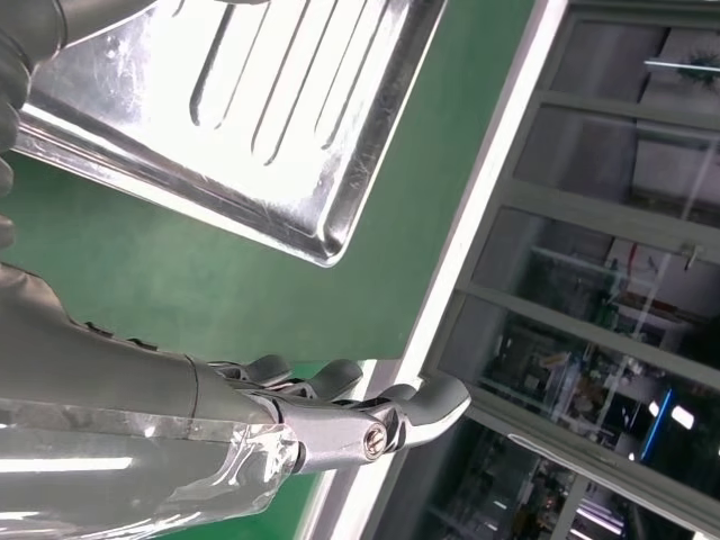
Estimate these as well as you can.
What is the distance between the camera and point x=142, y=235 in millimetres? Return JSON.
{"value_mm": 306}
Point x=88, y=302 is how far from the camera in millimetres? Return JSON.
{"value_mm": 290}
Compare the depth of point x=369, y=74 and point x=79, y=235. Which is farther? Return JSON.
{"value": "point x=369, y=74"}
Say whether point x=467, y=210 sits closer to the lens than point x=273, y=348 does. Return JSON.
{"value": false}
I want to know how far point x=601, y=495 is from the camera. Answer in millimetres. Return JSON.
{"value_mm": 2181}
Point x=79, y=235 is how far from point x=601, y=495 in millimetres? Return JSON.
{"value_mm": 2496}
